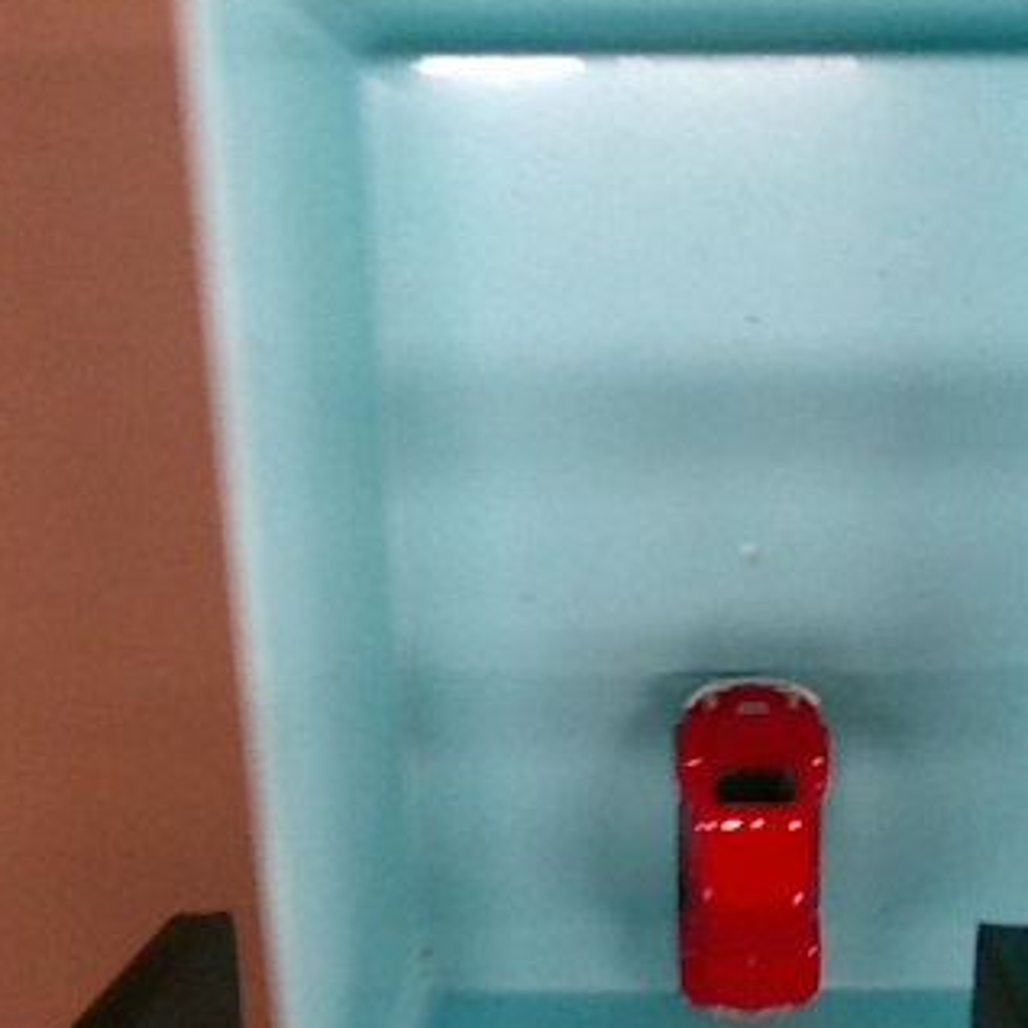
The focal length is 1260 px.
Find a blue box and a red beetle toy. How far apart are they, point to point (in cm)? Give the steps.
Blue box: pixel (825, 302), depth ≈ 36.0 cm
Red beetle toy: pixel (751, 735), depth ≈ 36.5 cm
Offset in the image plane ≈ 12.7 cm
Depth offset = 36.5 - 36.0 = 0.5 cm
Total distance = sqrt(offset in the image plane^2 + depth offset^2) = sqrt(12.7^2 + 0.5^2) = 12.7 cm
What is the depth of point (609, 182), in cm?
35.1
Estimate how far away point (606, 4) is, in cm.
29.1
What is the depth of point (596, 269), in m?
0.36
